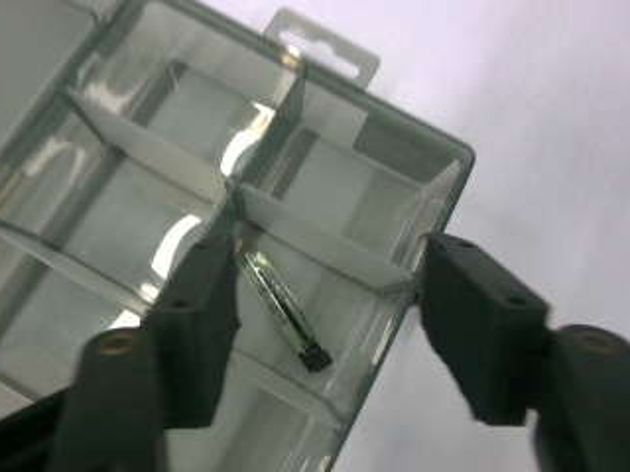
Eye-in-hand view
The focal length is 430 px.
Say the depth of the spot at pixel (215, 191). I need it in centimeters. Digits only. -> 15.2
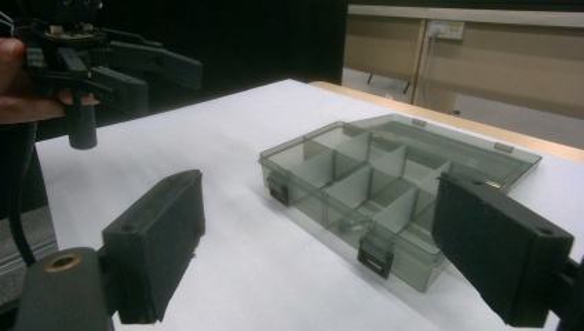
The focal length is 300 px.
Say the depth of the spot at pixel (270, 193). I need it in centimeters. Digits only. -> 30.9
